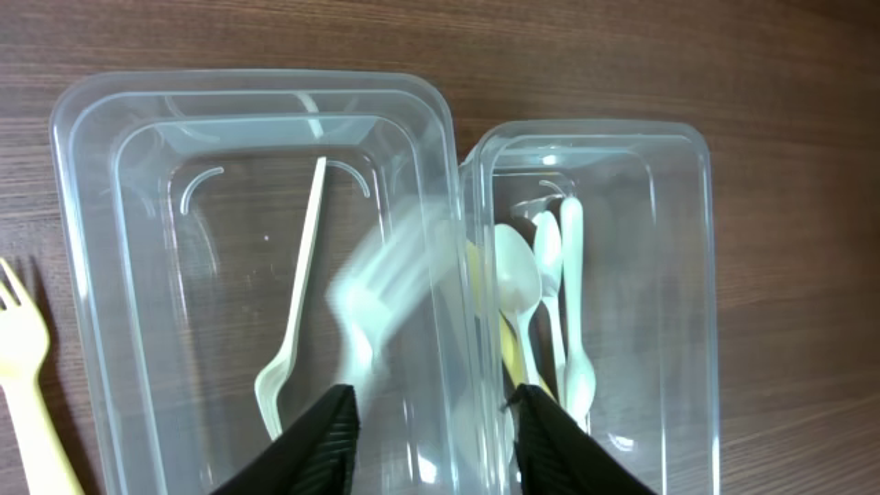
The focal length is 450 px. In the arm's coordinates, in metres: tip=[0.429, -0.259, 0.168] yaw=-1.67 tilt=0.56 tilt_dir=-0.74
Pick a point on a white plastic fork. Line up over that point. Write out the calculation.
White plastic fork: pixel (25, 316)
Where the gripper would land: (333, 302)
Offset right in the image ≈ -0.144 m
Offset up in the image ≈ -0.001 m
Image right, in the arm's axes = (cos(yaw), sin(yaw)) = (cos(-1.67), sin(-1.67)) = (-0.099, -0.995)
Image up, in the arm's axes = (-sin(yaw), cos(yaw)) = (0.995, -0.099)
Move = offset right × image right + offset up × image up = -0.144 × (-0.099, -0.995) + (-0.001) × (0.995, -0.099) = (0.013, 0.143) m
Target = tip + move = (0.429, -0.259) + (0.013, 0.143) = (0.442, -0.116) m
Length of the move = √(0.013² + 0.143²) = 0.144 m
Lined up before the move (within 0.02 m)? 0.144 ≥ 0.02, so no
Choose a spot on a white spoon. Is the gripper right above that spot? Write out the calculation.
White spoon: pixel (579, 366)
Where the gripper would land: (333, 302)
Offset right in the image ≈ 0.169 m
Offset up in the image ≈ -0.052 m
Image right, in the arm's axes = (cos(yaw), sin(yaw)) = (cos(-1.67), sin(-1.67)) = (-0.099, -0.995)
Image up, in the arm's axes = (-sin(yaw), cos(yaw)) = (0.995, -0.099)
Move = offset right × image right + offset up × image up = 0.169 × (-0.099, -0.995) + (-0.052) × (0.995, -0.099) = (-0.068, -0.163) m
Target = tip + move = (0.429, -0.259) + (-0.068, -0.163) = (0.361, -0.422) m
Length of the move = √((-0.068)² + (-0.163)²) = 0.177 m
Lined up (within 0.02 m)? 0.177 ≥ 0.02, so no
